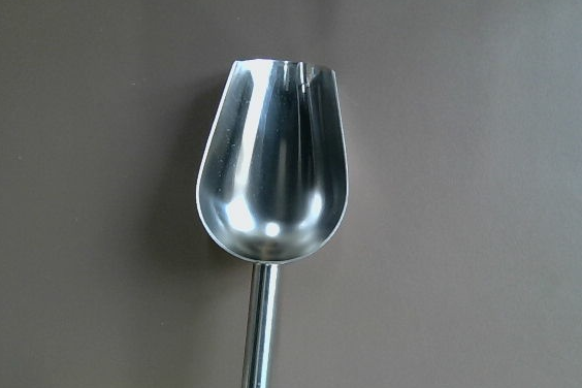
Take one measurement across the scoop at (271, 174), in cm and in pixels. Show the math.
Real size ≈ 20.9 cm
Edge pixels: (271, 60), (271, 361)
Size in pixels = 361 - 60 = 301 px
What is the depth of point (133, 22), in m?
0.342
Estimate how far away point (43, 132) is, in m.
0.346
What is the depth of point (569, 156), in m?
0.338
